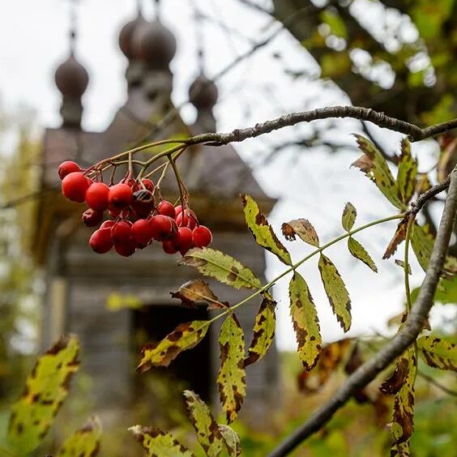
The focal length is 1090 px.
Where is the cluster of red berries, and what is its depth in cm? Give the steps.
Position in the image: (130, 215)
Edge pixels: (62, 187), (208, 244)
Span in pixels = √((208 - 62)² + (244 - 187)²) = 157 px
True span ≈ 7.4 cm
Depth = focal length · true span / span in pixels = 1090 · 7.4 / 157 = 51.4 cm
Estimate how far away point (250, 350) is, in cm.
49.1
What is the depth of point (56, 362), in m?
0.510
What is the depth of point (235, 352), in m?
0.492
